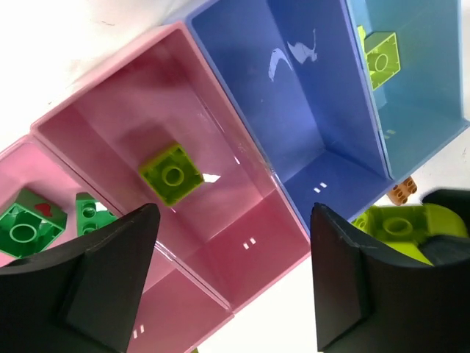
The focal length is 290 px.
Moving straight along its axis, the tool tip reaches the level of the large pink bin at pixel (11, 165) after 32 mm.
To grasp the medium blue bin at pixel (294, 111), the jaws have to slide right.
The side of the gripper that the large pink bin at pixel (11, 165) is on is the left.
Counting only the direction the gripper points, the medium blue bin at pixel (294, 111) is ahead of the jaw tips by 110 mm.
